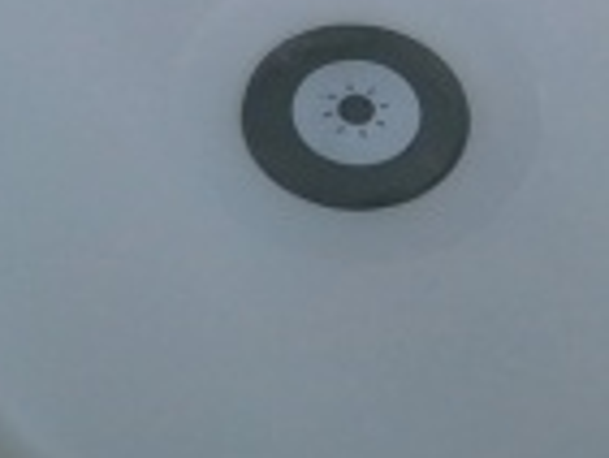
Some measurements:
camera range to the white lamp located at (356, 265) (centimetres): 7
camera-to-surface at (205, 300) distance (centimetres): 7
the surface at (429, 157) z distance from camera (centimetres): 8
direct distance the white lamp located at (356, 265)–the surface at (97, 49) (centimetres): 3
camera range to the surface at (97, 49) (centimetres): 8
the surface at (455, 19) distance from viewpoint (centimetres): 8
